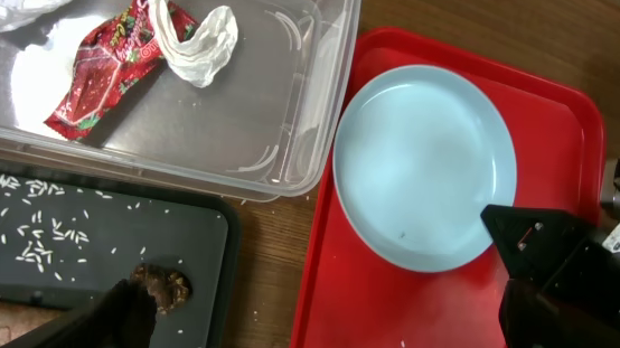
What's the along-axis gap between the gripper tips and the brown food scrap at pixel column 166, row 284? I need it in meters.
about 0.130 m
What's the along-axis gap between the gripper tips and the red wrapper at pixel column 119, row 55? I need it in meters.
about 0.211 m
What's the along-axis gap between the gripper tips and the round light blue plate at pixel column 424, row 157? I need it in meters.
about 0.244 m
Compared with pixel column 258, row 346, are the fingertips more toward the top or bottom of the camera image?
top
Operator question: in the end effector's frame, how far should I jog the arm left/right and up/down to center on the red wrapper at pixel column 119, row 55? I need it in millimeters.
157 mm left; 30 mm up
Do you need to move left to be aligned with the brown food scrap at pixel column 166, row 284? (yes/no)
yes
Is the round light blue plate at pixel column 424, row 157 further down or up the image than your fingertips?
up
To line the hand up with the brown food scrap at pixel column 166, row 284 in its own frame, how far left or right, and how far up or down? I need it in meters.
0.118 m left; 0.120 m down
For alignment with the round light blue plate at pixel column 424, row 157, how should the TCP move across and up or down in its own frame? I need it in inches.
3.6 in right; 2.7 in down
